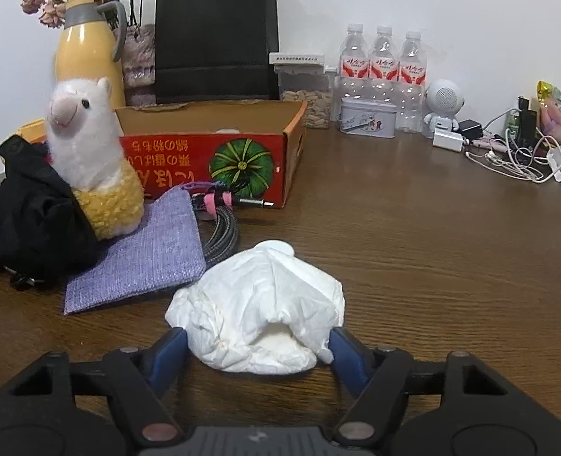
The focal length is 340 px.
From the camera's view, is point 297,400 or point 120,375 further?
point 297,400

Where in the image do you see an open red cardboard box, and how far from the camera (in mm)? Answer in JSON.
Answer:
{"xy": [216, 162], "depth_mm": 292}

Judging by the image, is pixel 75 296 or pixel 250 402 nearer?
pixel 250 402

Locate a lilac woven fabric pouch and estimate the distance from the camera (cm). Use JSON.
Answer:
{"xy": [144, 257], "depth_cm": 20.4}

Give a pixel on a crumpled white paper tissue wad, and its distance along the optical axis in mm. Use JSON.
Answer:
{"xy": [256, 306], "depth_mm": 129}

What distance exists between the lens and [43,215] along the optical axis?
0.166 meters

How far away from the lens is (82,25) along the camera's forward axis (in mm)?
471

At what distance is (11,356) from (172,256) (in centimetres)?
12.4

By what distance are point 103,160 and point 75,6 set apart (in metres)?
0.540

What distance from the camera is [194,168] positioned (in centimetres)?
29.7

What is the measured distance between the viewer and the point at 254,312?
0.128m

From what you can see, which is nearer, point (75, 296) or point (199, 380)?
point (199, 380)

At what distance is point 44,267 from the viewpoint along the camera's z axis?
6.77 inches

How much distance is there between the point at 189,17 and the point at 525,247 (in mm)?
690

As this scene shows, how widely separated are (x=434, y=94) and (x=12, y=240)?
2.338ft

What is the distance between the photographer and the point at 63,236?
173 millimetres

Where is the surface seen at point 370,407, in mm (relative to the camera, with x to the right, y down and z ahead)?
(20, 38, 63)

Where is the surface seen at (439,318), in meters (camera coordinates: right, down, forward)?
(0.098, 0.054, 0.186)

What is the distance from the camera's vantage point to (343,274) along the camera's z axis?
22.6cm

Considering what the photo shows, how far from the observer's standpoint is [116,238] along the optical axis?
0.225 m
